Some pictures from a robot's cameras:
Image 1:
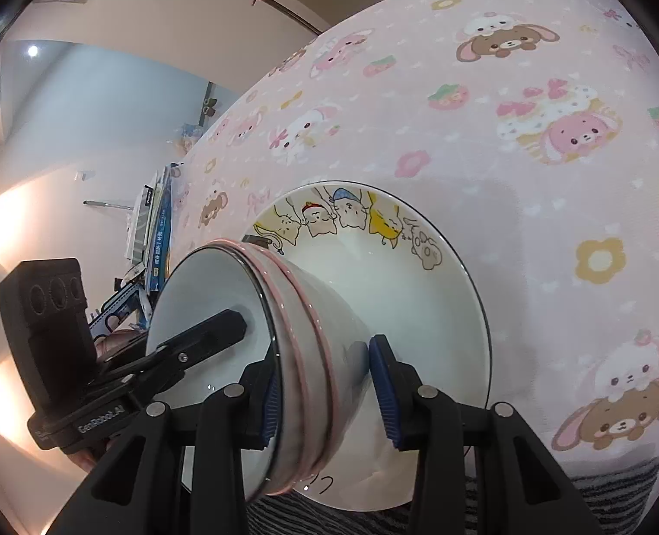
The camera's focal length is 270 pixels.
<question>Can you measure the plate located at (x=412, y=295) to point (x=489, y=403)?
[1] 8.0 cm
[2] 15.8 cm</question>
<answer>[1]</answer>
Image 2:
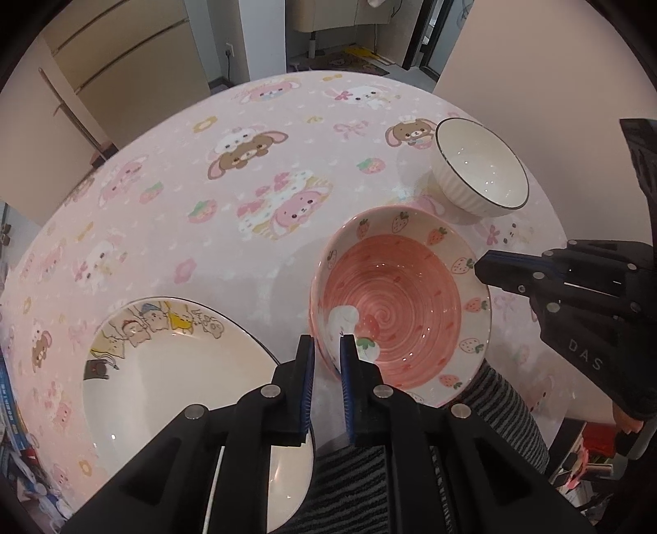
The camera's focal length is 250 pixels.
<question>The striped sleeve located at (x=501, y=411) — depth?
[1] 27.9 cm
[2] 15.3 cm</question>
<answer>[2]</answer>
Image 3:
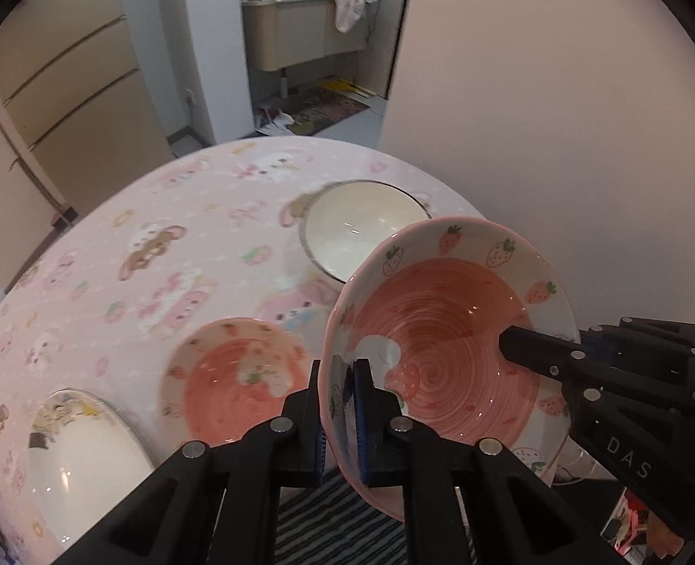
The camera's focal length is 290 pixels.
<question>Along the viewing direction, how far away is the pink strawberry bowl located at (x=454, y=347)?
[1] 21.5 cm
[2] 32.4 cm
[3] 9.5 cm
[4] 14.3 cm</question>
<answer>[4]</answer>
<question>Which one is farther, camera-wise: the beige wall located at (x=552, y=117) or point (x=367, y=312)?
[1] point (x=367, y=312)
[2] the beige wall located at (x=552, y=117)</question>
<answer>[2]</answer>
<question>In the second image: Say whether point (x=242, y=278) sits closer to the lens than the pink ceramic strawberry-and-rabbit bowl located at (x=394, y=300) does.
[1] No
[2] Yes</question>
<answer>[1]</answer>
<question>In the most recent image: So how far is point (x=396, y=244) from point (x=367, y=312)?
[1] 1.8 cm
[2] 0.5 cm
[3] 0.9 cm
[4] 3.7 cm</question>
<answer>[4]</answer>
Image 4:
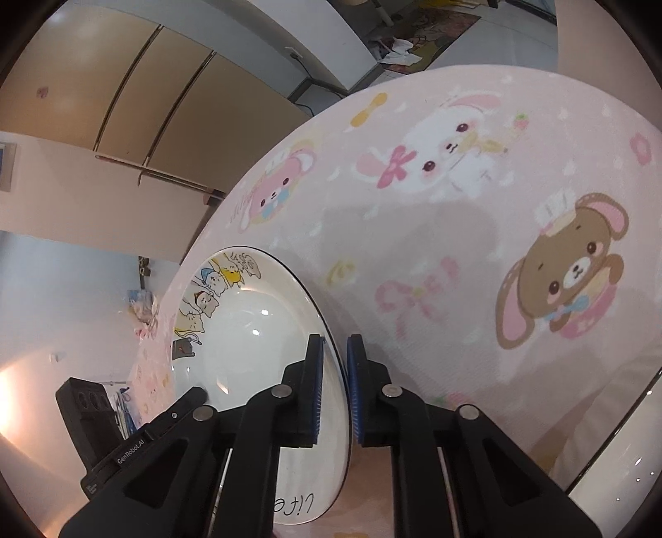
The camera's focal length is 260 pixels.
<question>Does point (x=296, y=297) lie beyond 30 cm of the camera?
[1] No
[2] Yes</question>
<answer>[1]</answer>
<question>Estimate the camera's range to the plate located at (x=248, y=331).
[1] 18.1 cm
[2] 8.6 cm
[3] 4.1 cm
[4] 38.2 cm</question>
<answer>[1]</answer>
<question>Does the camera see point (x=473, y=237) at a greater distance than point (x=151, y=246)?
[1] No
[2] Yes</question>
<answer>[1]</answer>
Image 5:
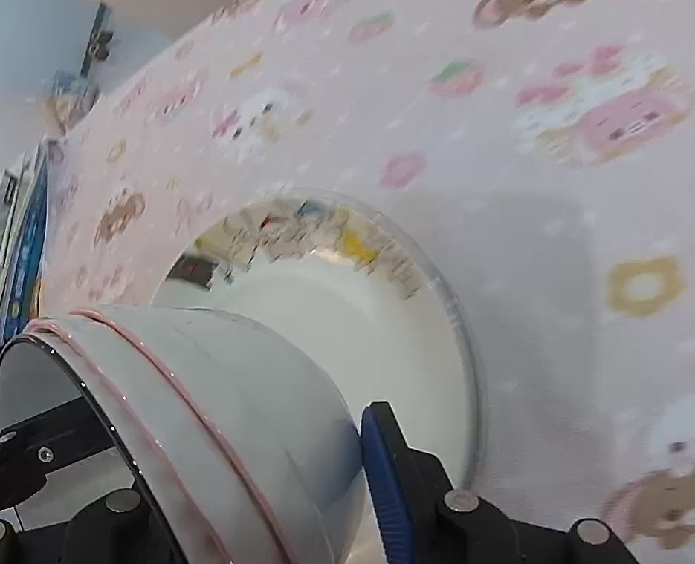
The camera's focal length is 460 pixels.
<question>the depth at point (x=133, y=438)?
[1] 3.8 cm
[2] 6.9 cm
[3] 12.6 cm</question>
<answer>[2]</answer>
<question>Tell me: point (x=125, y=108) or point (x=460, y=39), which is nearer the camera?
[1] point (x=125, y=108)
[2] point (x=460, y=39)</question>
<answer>[2]</answer>
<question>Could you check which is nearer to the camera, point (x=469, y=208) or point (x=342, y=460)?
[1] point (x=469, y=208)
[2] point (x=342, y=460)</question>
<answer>[2]</answer>
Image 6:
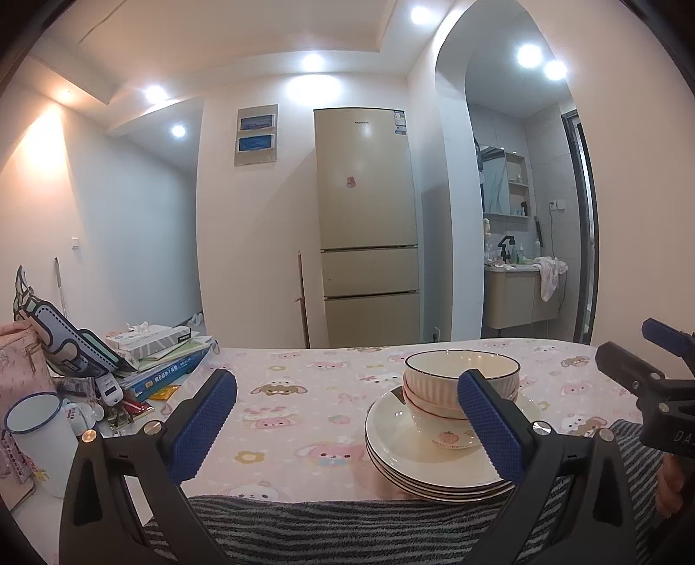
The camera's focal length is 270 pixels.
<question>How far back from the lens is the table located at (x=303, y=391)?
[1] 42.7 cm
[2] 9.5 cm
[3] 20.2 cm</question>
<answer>[1]</answer>
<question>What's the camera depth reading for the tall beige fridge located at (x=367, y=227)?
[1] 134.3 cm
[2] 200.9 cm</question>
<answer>[1]</answer>
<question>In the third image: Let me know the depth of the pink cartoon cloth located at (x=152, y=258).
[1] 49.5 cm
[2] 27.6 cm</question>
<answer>[2]</answer>
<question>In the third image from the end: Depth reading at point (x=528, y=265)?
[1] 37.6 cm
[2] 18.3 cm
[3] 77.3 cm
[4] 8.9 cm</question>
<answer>[4]</answer>
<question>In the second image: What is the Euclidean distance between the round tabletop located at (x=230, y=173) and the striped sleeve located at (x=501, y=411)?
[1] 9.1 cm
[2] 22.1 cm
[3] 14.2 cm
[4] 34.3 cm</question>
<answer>[4]</answer>
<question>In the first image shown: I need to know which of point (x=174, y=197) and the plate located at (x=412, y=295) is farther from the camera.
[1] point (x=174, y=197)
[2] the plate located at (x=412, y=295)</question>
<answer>[1]</answer>
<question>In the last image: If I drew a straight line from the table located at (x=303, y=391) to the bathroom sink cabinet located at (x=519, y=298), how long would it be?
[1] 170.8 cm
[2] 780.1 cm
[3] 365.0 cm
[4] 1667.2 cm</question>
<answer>[1]</answer>
